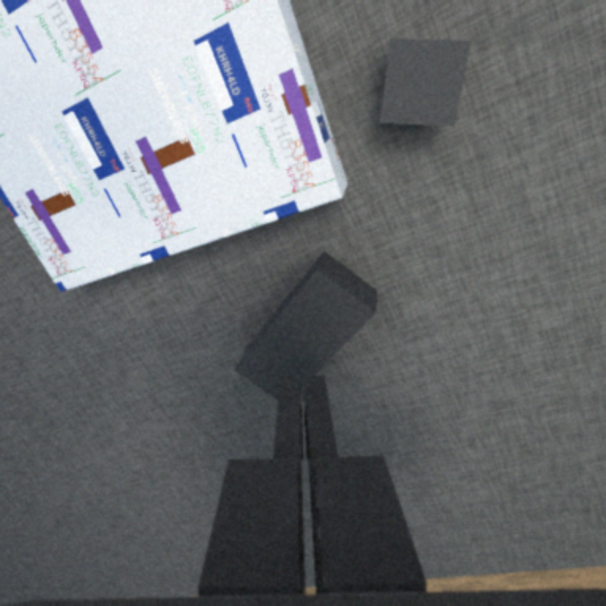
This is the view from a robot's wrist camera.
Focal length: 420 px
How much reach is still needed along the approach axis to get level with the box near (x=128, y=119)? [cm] 4.1 cm
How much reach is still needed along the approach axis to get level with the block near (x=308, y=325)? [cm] 5.2 cm
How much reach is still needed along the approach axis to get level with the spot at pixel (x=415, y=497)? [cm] 9.4 cm
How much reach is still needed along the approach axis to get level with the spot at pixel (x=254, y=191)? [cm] 3.7 cm
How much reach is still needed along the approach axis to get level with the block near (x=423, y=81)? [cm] 1.8 cm
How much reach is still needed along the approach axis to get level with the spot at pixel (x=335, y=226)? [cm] 6.5 cm
